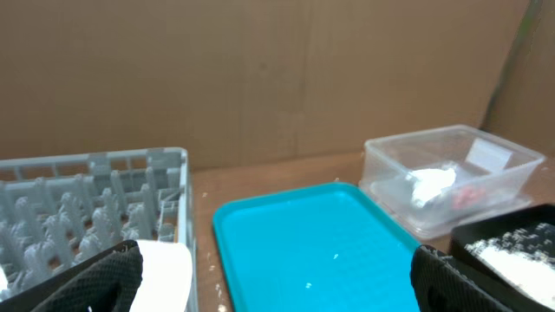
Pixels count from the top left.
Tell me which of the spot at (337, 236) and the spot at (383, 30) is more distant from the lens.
spot at (383, 30)
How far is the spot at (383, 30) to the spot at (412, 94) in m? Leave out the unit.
0.206
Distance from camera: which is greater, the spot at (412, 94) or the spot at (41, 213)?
spot at (412, 94)
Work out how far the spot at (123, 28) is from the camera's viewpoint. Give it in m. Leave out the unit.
0.480
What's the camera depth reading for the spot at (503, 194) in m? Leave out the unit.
0.537
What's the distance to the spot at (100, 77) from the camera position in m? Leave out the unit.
0.506
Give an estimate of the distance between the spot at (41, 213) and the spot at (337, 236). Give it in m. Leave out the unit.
0.486
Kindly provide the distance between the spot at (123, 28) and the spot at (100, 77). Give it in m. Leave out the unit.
0.099
